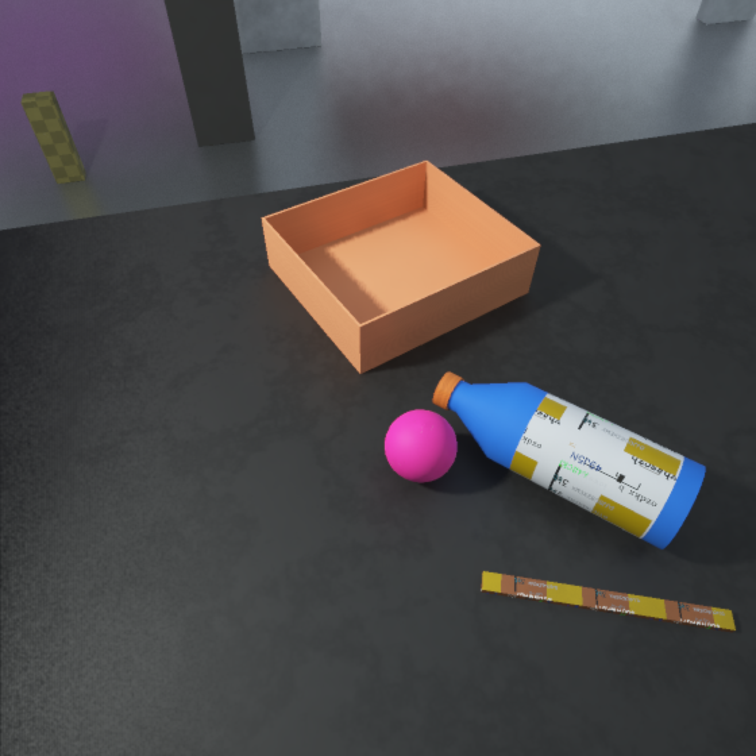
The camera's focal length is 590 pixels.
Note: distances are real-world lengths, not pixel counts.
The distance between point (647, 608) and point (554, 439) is 130 mm.
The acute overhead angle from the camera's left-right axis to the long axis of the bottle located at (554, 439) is 34 deg.
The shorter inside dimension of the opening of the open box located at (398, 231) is 184 mm.
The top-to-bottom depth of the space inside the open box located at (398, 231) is 59 mm.
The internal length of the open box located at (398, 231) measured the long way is 205 mm.
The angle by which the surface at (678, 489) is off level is 20 deg.
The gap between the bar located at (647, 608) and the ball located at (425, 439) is 75 mm.
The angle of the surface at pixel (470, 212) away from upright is 0 deg.
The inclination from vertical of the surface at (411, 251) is 90 deg.
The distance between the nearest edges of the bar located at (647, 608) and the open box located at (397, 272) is 211 mm.
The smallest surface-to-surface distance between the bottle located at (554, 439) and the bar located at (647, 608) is 34 mm.
